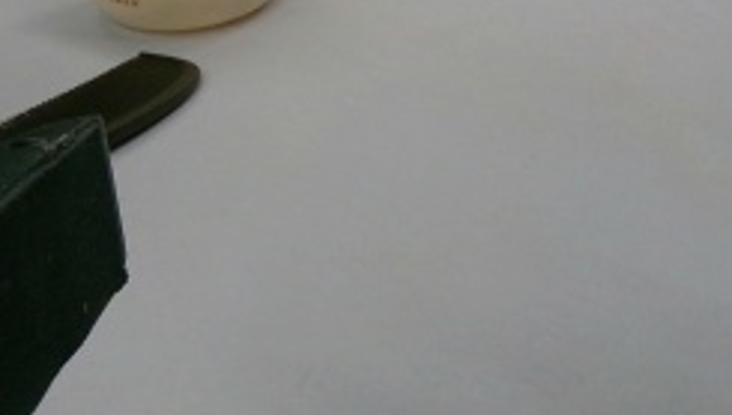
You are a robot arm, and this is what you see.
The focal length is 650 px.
Please identify which of pixel 351,111 and pixel 697,258 is nearest the camera.
Pixel 697,258 is closer to the camera.
Find the distance between pixel 649,353 and the camera.
0.166 m from the camera.
Please report the distance between the lens and pixel 599,288.
Estimated at 0.184 m.
What's the distance between pixel 697,258 and pixel 437,285?
About 0.078 m apart.
Estimate depth: pixel 437,285.
Pixel 437,285 sits about 0.189 m away.
Give the depth of pixel 371,404 relative to the camera.
It's 0.161 m away.
Distance of pixel 485,404 from the lens?
Maybe 0.159 m.
What is the distance between pixel 485,404 and pixel 371,404, measured point to point?
Around 0.027 m.
